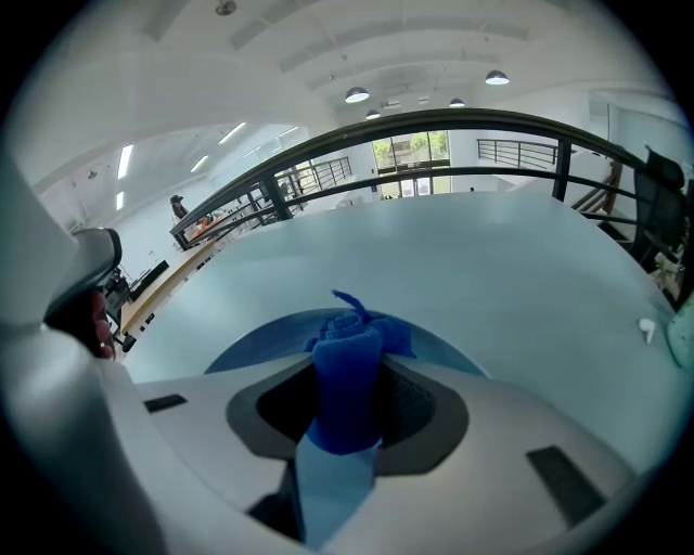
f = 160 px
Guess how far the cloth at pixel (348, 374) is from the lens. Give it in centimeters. 8.0cm
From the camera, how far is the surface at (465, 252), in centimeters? 20.9cm
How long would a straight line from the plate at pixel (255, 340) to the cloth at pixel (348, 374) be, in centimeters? 11.6cm
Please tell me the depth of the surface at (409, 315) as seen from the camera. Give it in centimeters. 15.8cm
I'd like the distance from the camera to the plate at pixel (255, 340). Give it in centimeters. 14.5cm
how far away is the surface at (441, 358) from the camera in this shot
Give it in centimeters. 11.3cm
